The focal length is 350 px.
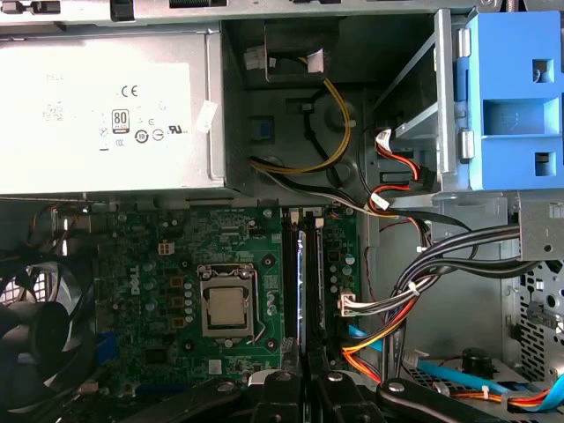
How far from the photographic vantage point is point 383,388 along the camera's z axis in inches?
3.82

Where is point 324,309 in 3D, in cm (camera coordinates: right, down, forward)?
(3.7, 8.0, 29.8)

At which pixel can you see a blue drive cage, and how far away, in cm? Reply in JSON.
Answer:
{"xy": [515, 97], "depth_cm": 15.7}

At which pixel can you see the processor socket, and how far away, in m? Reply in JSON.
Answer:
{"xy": [227, 307], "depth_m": 0.309}

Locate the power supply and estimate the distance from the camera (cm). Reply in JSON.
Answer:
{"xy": [106, 106], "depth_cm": 17.2}

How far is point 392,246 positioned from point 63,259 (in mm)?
270

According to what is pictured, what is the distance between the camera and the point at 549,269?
0.282 meters

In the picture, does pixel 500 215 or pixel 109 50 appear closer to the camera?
pixel 109 50

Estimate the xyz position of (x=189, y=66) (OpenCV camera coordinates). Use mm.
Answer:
(-45, -74, 171)

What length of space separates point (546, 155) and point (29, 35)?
0.837 ft

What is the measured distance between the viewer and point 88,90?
0.172 m

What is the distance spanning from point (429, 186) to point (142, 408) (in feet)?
0.928

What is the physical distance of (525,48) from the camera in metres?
0.158

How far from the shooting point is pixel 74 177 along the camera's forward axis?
0.568ft

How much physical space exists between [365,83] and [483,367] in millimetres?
261

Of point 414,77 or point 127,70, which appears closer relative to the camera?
point 127,70

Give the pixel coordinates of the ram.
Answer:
(302, 272)

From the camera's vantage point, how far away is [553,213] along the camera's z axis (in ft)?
0.543

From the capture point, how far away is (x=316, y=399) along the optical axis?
0.350ft

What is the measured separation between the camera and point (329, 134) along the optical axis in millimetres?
323

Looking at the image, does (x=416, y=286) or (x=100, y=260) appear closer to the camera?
(x=416, y=286)
